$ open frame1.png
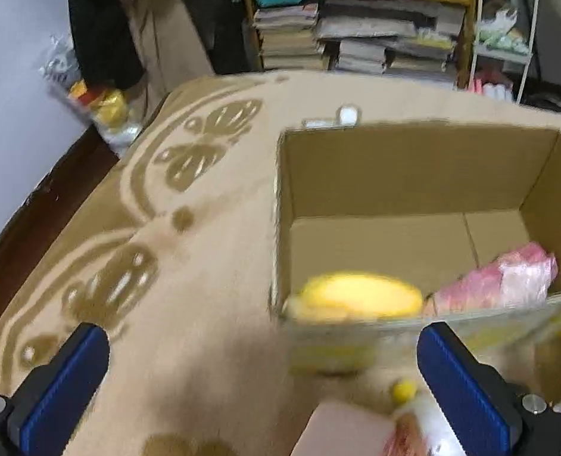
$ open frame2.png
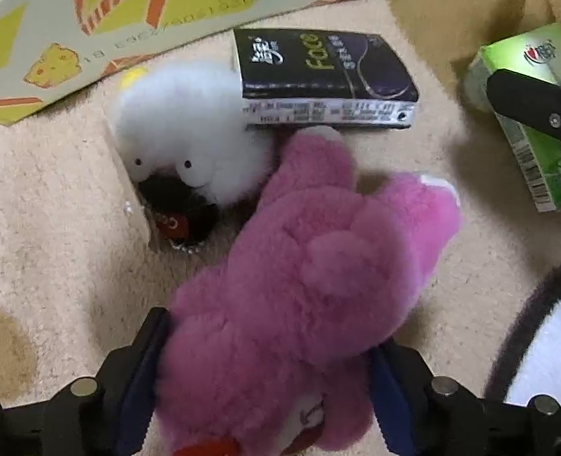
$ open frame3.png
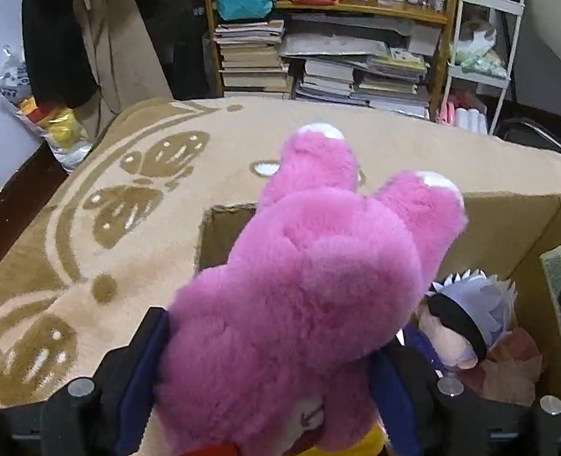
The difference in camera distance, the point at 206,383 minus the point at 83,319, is -18.0 cm.
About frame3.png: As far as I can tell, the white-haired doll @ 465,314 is 20.5 cm from the camera.
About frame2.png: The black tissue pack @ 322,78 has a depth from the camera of 11.5 cm.
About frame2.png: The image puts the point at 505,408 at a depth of 6.8 cm.
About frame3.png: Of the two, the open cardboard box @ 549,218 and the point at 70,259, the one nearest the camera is the open cardboard box @ 549,218.
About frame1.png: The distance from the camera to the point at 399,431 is 20.0 cm.
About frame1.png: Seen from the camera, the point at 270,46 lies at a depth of 104.3 cm.
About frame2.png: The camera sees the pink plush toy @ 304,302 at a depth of 8.4 cm.
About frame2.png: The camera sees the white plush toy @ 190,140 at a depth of 10.9 cm.
